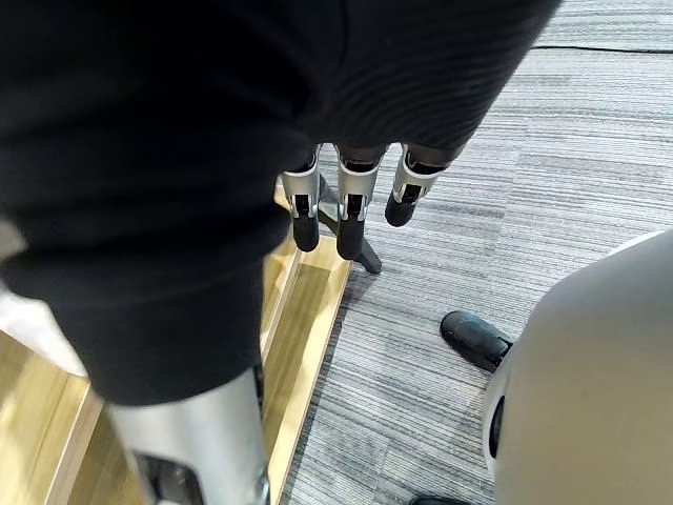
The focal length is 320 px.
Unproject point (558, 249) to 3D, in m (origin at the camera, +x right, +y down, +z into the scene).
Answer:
(0.367, -0.027, 0.508)

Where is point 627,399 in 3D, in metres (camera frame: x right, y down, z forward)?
(0.115, 0.051, 0.121)

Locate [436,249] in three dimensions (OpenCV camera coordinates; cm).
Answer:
(19.5, -3.0, 57.3)

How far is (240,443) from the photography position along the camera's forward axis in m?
0.067

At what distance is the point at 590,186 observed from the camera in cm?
51.4

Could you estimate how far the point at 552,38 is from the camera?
0.591 metres

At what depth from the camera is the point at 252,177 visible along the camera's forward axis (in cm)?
5.0

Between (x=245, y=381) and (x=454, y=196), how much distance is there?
59.6cm

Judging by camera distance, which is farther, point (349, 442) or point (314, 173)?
point (349, 442)

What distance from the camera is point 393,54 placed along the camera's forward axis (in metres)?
0.051

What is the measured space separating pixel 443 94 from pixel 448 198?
22.52 inches

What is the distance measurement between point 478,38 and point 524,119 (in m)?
0.666

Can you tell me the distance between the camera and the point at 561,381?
15.0cm

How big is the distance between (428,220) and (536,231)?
0.567ft

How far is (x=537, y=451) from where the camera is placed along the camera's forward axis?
0.156 meters

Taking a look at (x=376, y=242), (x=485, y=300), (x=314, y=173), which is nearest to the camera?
(x=314, y=173)

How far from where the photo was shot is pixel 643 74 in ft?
1.711

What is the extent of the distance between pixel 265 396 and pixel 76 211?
20.25 inches

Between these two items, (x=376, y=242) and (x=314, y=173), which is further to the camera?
(x=376, y=242)

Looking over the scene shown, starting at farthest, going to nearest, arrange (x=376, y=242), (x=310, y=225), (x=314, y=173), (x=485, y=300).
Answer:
(x=376, y=242)
(x=485, y=300)
(x=310, y=225)
(x=314, y=173)

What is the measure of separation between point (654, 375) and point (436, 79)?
5.37 inches

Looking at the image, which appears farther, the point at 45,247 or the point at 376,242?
the point at 376,242

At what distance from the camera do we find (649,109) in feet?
1.666
